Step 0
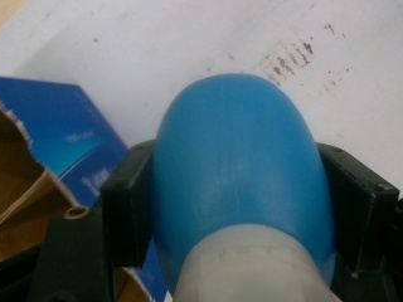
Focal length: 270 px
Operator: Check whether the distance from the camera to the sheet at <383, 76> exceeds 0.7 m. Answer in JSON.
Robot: {"result": false}
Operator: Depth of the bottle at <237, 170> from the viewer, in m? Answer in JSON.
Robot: {"result_m": 0.074}
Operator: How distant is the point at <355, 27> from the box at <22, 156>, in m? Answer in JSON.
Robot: {"result_m": 0.436}
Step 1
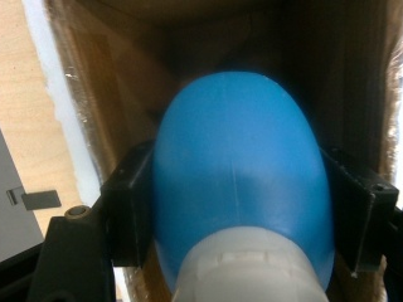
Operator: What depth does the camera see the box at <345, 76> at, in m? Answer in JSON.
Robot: {"result_m": 0.108}
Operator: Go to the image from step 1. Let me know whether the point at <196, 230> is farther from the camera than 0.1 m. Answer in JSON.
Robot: {"result": false}
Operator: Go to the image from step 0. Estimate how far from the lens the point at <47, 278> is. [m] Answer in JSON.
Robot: {"result_m": 0.052}
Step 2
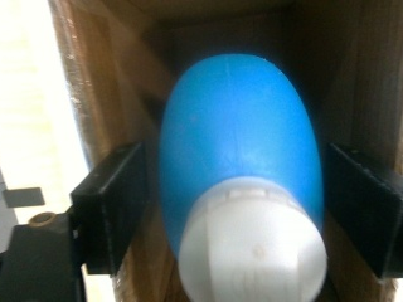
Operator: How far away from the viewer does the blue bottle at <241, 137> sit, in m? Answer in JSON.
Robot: {"result_m": 0.083}
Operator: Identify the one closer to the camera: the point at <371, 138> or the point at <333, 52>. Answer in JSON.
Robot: {"result": "point at <371, 138>"}
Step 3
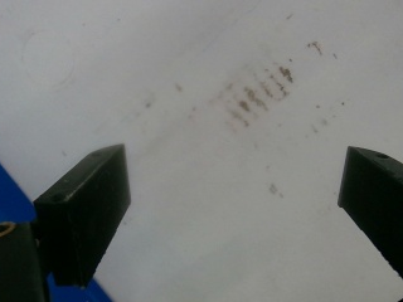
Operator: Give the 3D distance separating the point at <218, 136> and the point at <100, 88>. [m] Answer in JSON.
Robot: {"result_m": 0.116}
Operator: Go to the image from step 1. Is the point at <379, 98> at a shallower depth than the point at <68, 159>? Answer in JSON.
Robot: {"result": true}
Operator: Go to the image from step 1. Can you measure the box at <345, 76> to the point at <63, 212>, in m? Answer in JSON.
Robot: {"result_m": 0.318}
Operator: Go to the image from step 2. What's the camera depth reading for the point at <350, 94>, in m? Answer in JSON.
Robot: {"result_m": 0.109}
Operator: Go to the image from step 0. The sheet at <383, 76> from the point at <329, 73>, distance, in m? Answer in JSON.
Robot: {"result_m": 0.066}
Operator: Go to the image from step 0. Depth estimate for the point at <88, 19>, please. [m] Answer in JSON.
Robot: {"result_m": 0.349}
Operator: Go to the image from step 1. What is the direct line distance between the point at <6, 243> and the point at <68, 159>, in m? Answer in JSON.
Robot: {"result_m": 1.171}
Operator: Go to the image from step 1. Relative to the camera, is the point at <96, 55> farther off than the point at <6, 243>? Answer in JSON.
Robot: {"result": false}
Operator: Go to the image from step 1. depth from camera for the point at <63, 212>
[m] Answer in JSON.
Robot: {"result_m": 0.318}
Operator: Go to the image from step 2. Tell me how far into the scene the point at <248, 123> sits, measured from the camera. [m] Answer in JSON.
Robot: {"result_m": 0.085}
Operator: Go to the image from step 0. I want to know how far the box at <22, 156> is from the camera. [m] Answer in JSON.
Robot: {"result_m": 0.341}
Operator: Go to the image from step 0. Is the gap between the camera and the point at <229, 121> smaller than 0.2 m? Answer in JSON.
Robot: {"result": true}
